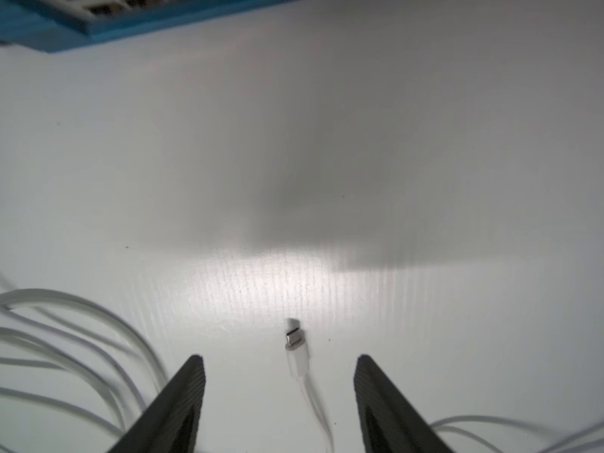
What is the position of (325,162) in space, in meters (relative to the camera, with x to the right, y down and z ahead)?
(0.010, -0.026, 0.114)

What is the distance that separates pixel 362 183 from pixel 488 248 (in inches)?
2.56

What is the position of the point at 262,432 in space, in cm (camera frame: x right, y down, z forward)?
(-2.7, 12.5, 16.6)

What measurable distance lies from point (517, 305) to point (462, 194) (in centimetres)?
6.2

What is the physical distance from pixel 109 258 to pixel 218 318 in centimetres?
6.6

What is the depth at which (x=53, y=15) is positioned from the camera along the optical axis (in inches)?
2.95

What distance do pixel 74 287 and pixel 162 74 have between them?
0.121 meters

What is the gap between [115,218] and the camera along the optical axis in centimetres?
12.1

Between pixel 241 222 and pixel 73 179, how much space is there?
3.38 inches

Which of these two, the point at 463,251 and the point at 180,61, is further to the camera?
the point at 463,251

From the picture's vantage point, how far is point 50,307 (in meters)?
0.137

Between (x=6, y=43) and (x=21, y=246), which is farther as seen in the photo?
(x=21, y=246)

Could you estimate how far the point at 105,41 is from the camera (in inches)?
3.77

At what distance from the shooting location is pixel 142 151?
0.111 metres

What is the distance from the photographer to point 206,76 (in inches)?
4.03

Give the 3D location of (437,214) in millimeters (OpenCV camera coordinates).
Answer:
(60, -5, 121)

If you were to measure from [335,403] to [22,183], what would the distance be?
20.4 centimetres

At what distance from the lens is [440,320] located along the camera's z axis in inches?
5.42

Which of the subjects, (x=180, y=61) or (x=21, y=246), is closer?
(x=180, y=61)

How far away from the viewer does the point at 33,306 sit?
13.8 cm

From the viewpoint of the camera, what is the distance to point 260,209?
120 millimetres
